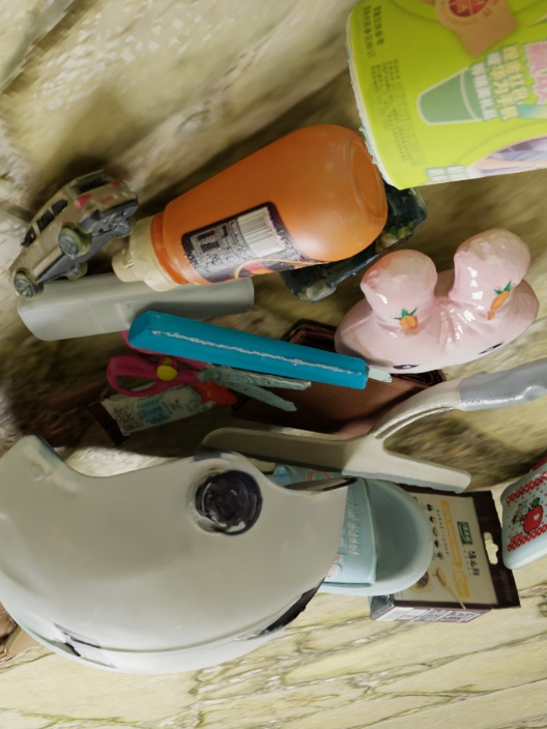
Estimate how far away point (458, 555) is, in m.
0.817
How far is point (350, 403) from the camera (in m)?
0.651
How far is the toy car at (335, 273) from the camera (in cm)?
51.3
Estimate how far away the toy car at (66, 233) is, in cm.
49.4
